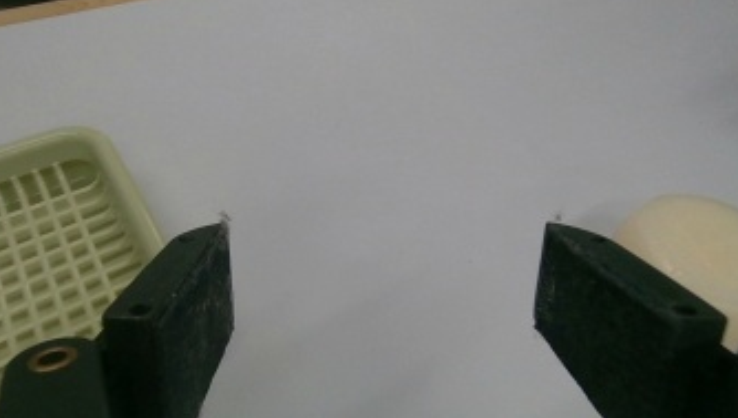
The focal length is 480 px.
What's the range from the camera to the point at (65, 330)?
about 16.1 cm
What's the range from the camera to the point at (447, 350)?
about 19.2 cm
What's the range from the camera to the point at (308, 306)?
about 19.8 cm
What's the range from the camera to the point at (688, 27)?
about 40.8 cm
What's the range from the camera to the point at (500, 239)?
about 23.4 cm
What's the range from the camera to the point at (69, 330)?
about 16.0 cm
